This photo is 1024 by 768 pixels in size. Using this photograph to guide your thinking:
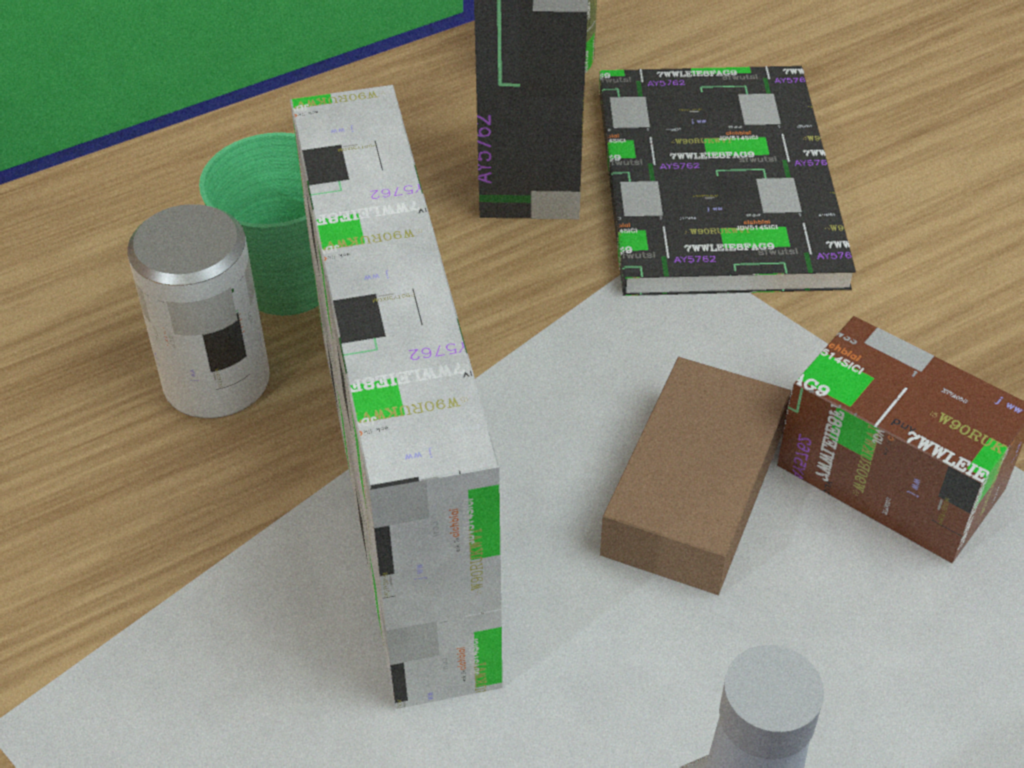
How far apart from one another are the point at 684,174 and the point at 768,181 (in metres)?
0.058

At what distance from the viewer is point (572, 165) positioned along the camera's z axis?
39.85 inches

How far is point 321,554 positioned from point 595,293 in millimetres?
265

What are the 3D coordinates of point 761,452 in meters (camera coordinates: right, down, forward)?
(0.141, 0.039, 0.861)

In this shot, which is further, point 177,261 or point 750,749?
point 177,261

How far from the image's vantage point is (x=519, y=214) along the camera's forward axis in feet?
3.431

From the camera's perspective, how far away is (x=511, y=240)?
103.5cm

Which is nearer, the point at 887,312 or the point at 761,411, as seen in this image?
the point at 761,411

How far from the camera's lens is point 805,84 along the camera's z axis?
112.1 cm

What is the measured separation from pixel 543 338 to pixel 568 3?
208 millimetres

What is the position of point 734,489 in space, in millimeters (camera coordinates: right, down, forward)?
(123, 58, 843)

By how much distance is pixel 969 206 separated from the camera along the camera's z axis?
41.59 inches

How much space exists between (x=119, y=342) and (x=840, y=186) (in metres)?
0.504

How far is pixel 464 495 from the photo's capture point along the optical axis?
674 millimetres

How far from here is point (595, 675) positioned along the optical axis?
31.85 inches

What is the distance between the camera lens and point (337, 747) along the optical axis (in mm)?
781

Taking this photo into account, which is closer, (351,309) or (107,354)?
(351,309)
